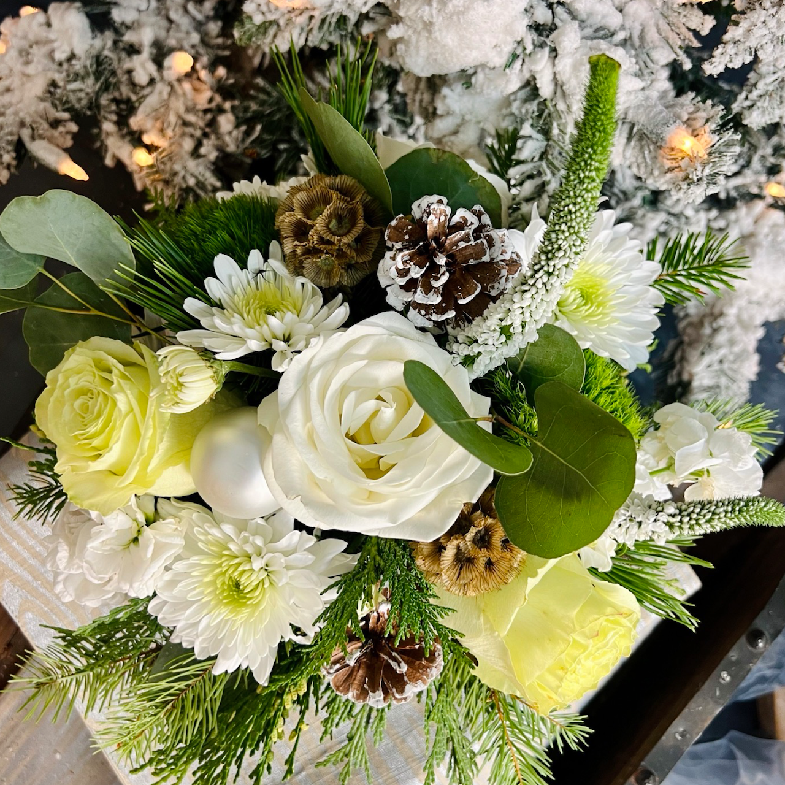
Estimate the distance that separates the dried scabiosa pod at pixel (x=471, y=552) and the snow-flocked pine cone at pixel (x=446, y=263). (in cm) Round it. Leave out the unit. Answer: 11
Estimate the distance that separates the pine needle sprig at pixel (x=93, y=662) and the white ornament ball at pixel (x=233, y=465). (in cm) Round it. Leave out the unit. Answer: 15
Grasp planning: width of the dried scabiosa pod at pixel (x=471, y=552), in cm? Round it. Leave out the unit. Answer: 4
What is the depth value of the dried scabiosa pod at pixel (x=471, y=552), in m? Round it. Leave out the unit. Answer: 0.33
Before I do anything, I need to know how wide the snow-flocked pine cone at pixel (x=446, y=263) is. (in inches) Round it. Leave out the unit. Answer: 2
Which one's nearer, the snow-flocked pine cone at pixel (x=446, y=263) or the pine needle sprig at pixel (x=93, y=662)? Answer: snow-flocked pine cone
